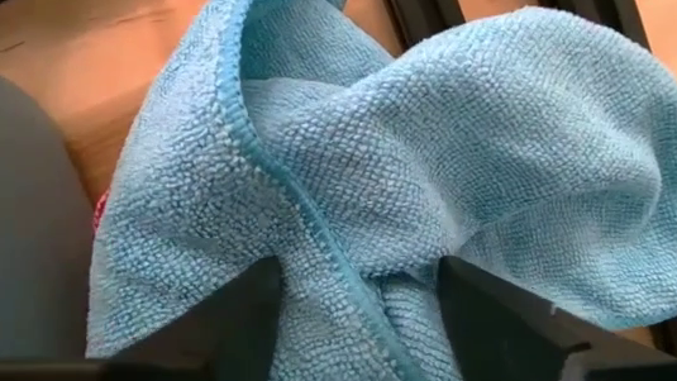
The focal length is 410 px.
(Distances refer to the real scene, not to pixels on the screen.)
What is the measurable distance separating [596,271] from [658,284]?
0.019 m

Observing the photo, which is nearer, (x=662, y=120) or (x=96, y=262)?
(x=96, y=262)

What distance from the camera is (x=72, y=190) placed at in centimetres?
15.6

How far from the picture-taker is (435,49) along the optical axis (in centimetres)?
10.4

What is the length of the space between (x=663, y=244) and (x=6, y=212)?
0.205 meters

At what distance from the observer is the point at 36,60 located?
17.0cm

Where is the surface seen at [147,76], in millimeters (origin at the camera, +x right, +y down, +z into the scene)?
(-80, -47, 170)

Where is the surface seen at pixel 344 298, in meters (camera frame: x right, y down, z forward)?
(0.001, 0.025, 0.096)

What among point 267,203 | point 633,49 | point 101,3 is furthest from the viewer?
point 101,3

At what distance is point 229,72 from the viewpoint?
91 mm

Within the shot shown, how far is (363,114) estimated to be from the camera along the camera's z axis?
98 mm

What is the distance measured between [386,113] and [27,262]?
0.109m

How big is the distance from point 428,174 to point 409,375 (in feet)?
0.164

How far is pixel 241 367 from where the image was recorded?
2.74 inches

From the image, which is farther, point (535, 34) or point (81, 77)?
point (81, 77)

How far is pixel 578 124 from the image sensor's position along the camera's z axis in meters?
0.114

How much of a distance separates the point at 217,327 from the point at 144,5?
154 mm

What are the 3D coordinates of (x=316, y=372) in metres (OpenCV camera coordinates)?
(-0.005, 0.044, 0.098)

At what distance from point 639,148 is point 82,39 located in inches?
8.17

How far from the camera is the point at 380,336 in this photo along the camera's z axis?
0.312 ft

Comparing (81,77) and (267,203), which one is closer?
(267,203)

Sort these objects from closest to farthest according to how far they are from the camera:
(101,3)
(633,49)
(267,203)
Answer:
(267,203) < (633,49) < (101,3)

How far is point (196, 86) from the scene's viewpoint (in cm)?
9.5
